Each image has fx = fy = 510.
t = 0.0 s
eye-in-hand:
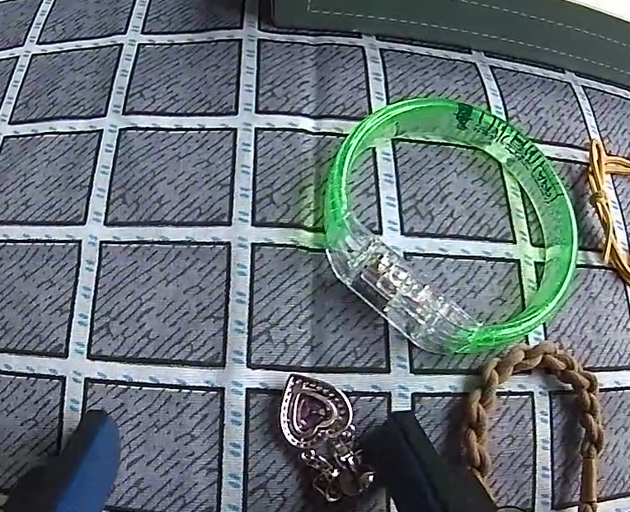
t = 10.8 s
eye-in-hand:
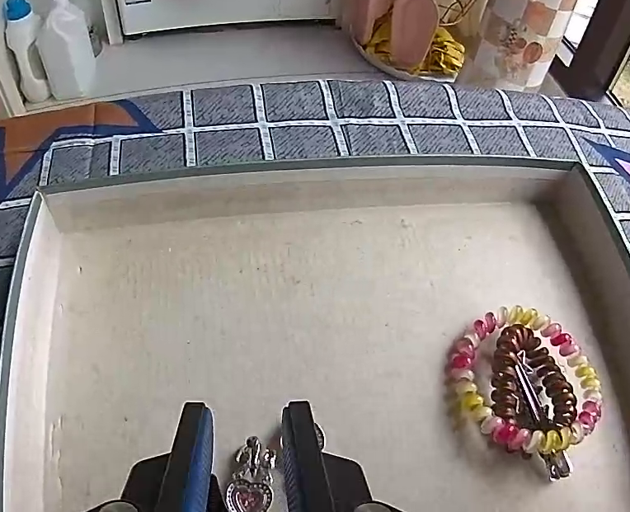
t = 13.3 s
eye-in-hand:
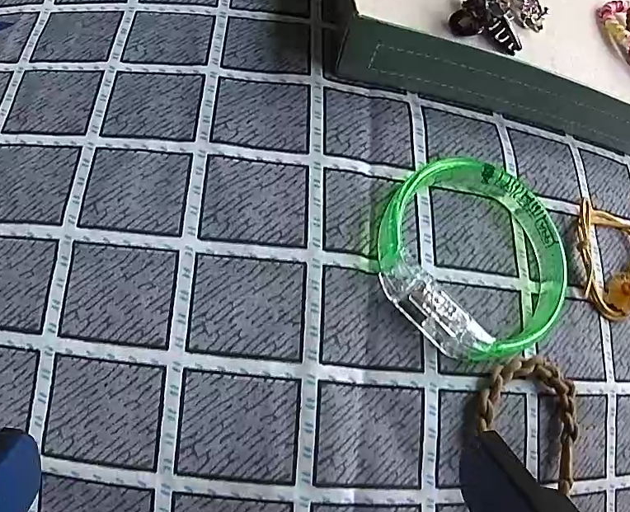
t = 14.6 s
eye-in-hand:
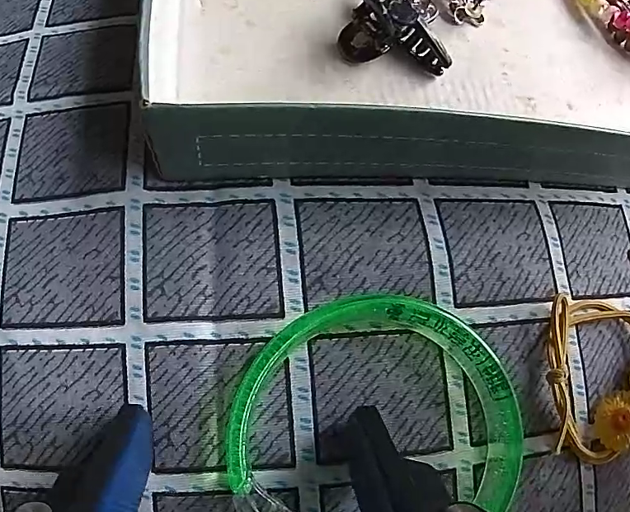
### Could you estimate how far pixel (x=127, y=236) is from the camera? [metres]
Looks like 0.135 m.

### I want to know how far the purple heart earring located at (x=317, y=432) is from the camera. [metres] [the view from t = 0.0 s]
The purple heart earring located at (x=317, y=432) sits about 0.121 m away.

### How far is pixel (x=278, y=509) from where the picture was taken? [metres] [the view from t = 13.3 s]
0.143 m or so.

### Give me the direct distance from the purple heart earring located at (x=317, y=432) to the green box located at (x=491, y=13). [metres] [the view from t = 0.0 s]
Close to 0.149 m.

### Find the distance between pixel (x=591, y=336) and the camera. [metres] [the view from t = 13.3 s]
Somewhere near 0.188 m.

